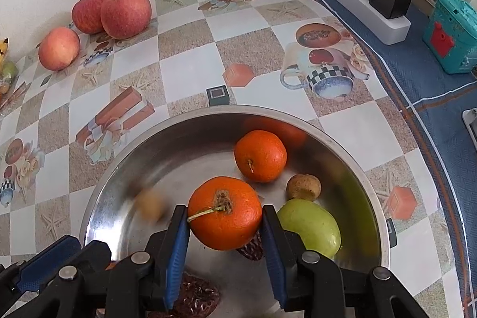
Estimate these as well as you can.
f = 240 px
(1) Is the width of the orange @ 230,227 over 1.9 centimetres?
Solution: Yes.
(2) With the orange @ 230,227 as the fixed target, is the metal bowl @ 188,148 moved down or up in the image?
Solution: down
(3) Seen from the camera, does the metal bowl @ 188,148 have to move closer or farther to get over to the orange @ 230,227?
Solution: closer
